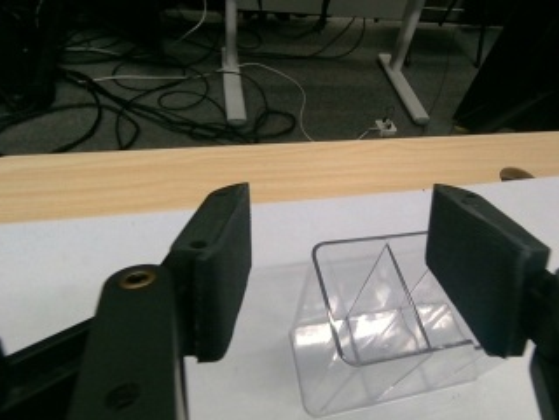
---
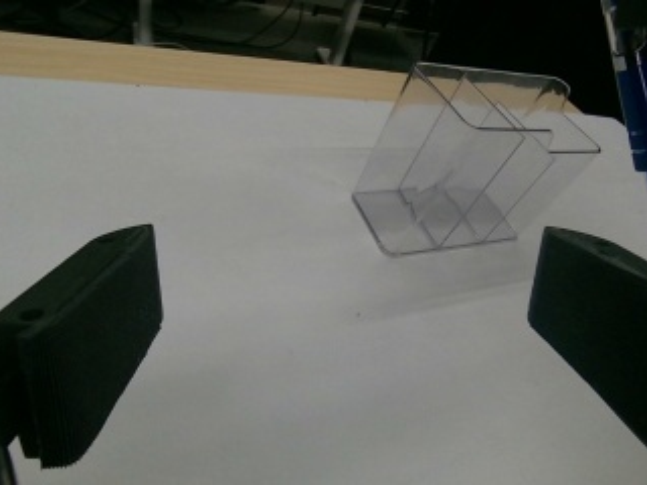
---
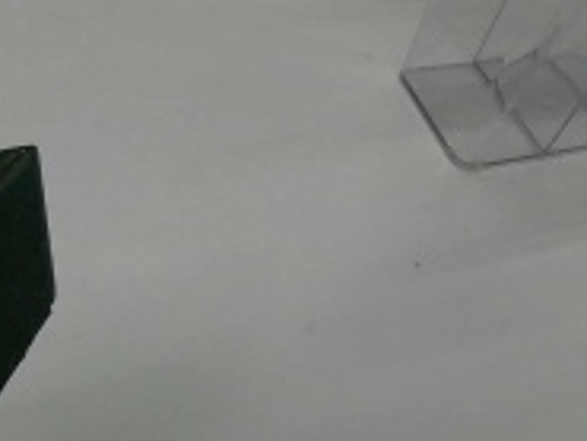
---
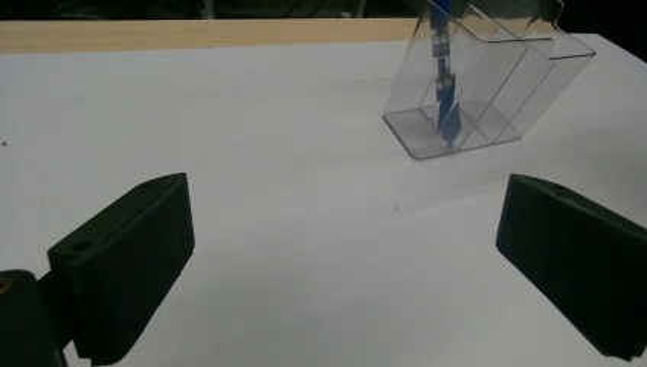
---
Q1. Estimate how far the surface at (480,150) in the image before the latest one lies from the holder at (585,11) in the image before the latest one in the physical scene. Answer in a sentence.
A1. The actual distance between the holder at (585,11) in the image before the latest one and the surface at (480,150) in the image before the latest one is close to 6.9 centimeters.

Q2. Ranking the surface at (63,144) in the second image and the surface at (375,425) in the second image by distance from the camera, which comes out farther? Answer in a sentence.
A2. Measured from the camera, the farther of the surface at (63,144) in the second image and the surface at (375,425) in the second image is the surface at (63,144) in the second image.

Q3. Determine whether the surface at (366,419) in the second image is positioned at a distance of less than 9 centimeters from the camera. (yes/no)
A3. no

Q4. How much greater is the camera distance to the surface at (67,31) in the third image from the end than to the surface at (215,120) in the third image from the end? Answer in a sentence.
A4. The front-to-back separation from the surface at (215,120) in the third image from the end back to the surface at (67,31) in the third image from the end is 114.2 centimeters.

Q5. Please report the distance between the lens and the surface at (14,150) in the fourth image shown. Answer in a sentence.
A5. The distance from the camera to the surface at (14,150) in the fourth image shown is 20.9 centimeters.

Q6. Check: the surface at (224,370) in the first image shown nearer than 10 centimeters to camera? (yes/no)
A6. no

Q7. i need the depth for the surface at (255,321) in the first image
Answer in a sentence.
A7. The camera is separated from the surface at (255,321) in the first image by 26.6 centimeters.

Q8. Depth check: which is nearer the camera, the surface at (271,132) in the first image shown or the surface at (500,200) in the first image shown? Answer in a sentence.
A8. Depth-wise, of the surface at (271,132) in the first image shown and the surface at (500,200) in the first image shown, the nearer is the surface at (500,200) in the first image shown.

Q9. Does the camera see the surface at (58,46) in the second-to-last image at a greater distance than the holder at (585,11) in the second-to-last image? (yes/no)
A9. yes

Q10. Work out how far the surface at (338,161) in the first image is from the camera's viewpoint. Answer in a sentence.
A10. The distance between the camera and the surface at (338,161) in the first image comes out to 40.6 centimeters.

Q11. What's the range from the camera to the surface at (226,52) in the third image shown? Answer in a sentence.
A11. Seen from the camera, the surface at (226,52) in the third image shown lies at a depth of 28.5 centimeters.

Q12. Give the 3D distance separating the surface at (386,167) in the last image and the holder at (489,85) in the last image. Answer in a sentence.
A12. Measured point to point, the surface at (386,167) in the last image and the holder at (489,85) in the last image are 8.9 centimeters apart.

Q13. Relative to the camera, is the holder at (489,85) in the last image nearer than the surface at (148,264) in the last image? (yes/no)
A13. no

